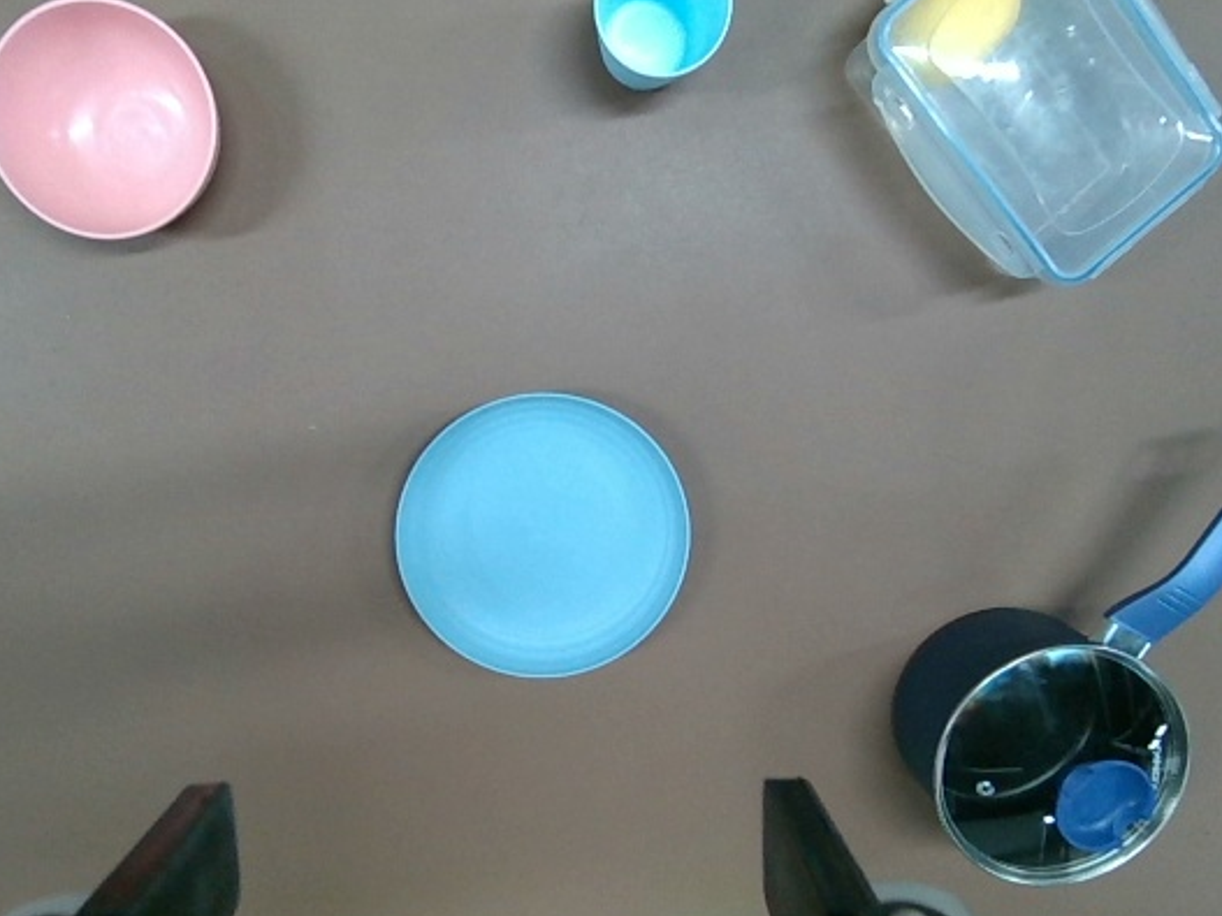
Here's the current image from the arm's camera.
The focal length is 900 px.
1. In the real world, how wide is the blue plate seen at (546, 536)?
Maybe 8.0 inches.
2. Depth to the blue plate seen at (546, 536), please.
Depth: 24.7 inches.
